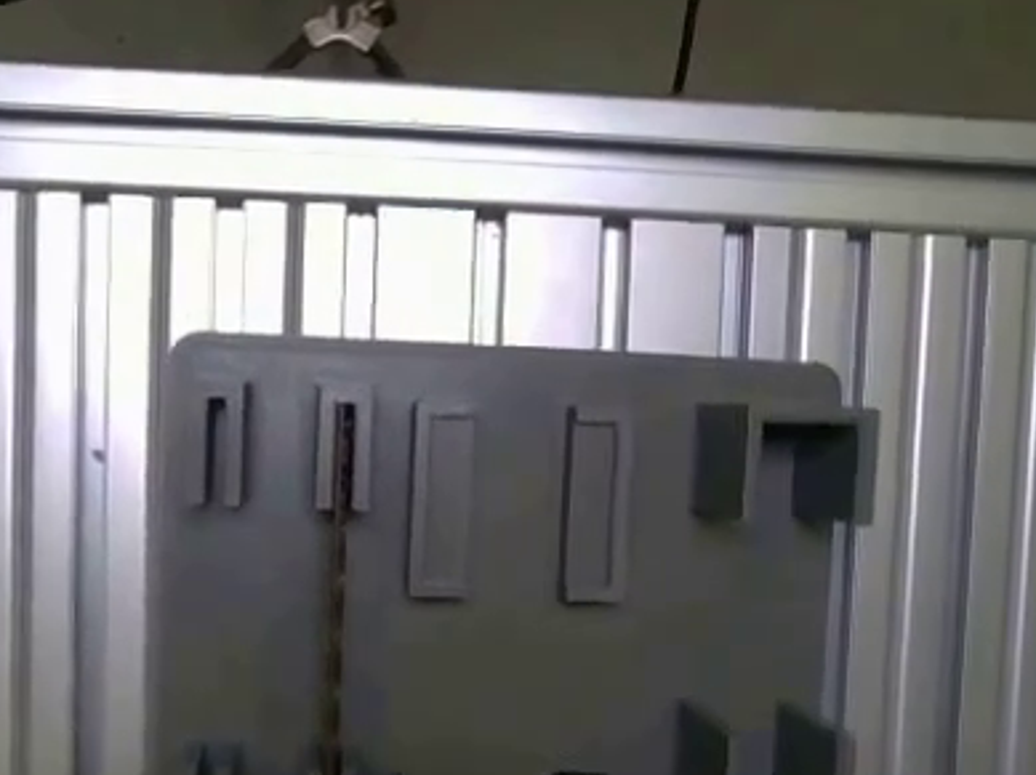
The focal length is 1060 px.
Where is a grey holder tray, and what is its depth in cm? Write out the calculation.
Location: (592, 533)
Endpoints: (152, 672), (815, 705)
Size in the image = √((815 - 152)² + (705 - 672)²) = 664 px
Actual size ≈ 20.6 cm
Depth = focal length × actual size / size in the image = 1060 × 20.6 / 664 = 32.9 cm
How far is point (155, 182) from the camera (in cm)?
31.1
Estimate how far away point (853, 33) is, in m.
1.16
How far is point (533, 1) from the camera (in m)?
1.11
